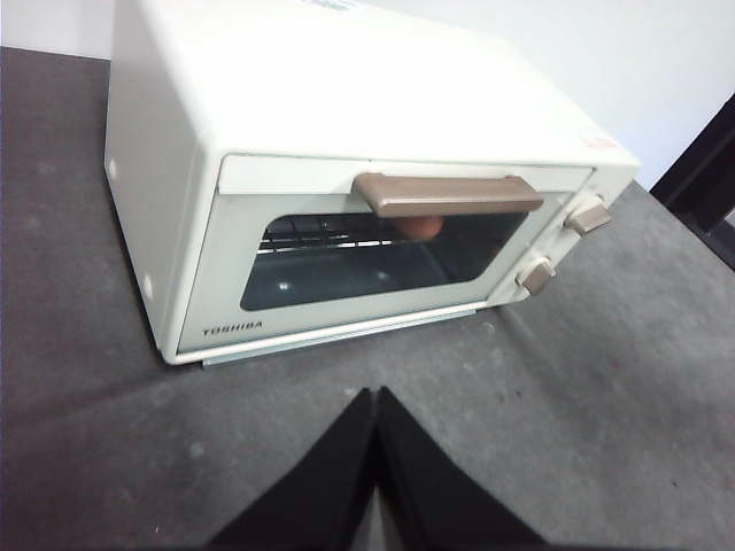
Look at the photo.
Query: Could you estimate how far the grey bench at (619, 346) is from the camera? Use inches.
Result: Approximately 24.0 inches.
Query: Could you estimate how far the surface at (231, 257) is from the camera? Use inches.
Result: Approximately 11.6 inches.
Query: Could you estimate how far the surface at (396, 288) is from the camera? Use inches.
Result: Approximately 16.5 inches.
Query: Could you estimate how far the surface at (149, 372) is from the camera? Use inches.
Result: Approximately 14.5 inches.
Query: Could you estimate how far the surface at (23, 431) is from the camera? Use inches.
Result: Approximately 12.2 inches.
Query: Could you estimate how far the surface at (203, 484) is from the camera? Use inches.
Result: Approximately 13.0 inches.
